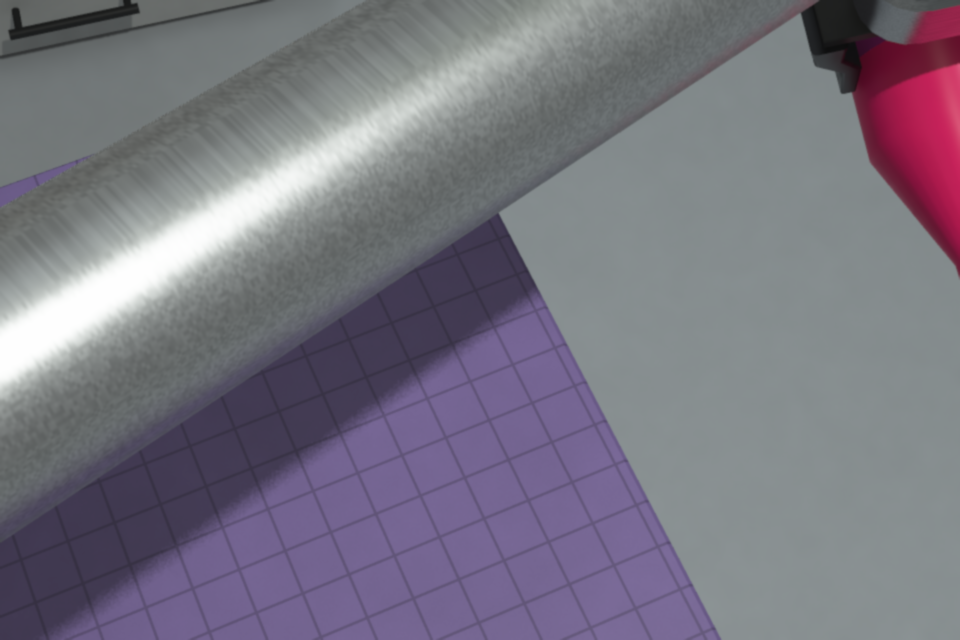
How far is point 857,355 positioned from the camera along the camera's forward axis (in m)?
1.720

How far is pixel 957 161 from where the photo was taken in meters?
0.692

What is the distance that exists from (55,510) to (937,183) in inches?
14.87

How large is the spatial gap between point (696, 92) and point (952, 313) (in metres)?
0.349

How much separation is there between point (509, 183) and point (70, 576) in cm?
41.3

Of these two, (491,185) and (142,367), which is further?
(491,185)

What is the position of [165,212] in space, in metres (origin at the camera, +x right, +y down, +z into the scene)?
(-0.058, -0.020, 0.332)

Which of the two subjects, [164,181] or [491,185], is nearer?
[164,181]

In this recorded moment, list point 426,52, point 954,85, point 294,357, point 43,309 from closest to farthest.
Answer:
point 43,309 < point 426,52 < point 954,85 < point 294,357

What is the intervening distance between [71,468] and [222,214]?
54 mm

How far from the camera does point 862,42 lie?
0.716 metres

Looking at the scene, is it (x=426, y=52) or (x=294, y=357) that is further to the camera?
(x=294, y=357)

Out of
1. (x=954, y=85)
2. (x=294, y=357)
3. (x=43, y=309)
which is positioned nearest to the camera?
(x=43, y=309)

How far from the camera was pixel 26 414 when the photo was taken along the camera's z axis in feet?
1.038

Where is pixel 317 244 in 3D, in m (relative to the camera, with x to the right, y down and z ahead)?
(-0.031, -0.014, 0.346)

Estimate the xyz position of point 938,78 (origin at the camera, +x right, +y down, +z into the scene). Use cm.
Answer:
(17.6, -9.3, 69.2)

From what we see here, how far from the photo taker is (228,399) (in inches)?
30.11

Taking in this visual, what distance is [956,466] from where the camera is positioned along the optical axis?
65.54 inches

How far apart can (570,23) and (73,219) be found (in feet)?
0.369

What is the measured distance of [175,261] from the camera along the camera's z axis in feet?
1.085

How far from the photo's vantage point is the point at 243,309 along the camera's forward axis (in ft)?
1.111

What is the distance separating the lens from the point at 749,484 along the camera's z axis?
65.25 inches

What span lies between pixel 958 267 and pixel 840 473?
97.8 cm
